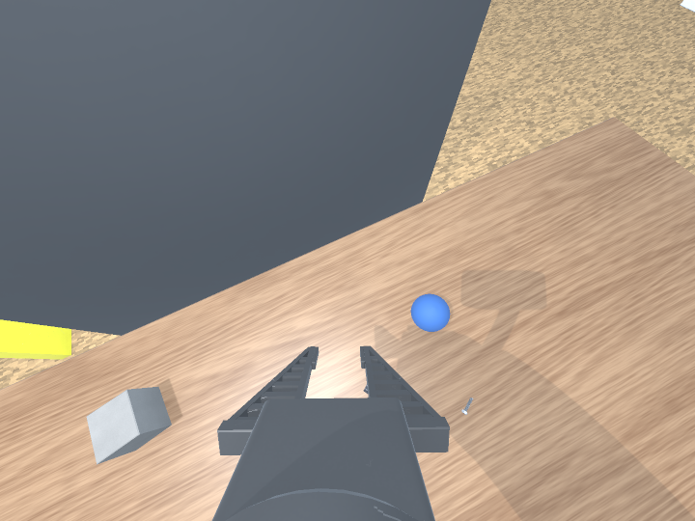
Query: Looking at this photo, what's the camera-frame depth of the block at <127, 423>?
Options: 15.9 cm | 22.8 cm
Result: 22.8 cm
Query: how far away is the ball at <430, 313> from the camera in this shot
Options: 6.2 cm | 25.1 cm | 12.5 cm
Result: 25.1 cm
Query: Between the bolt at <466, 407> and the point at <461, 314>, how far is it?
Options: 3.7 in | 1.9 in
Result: 3.7 in
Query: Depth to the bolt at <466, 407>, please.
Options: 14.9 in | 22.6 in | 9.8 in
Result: 9.8 in
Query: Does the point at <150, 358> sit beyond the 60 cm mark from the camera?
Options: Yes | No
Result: No
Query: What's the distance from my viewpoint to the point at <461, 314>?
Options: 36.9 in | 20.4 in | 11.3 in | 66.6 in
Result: 11.3 in
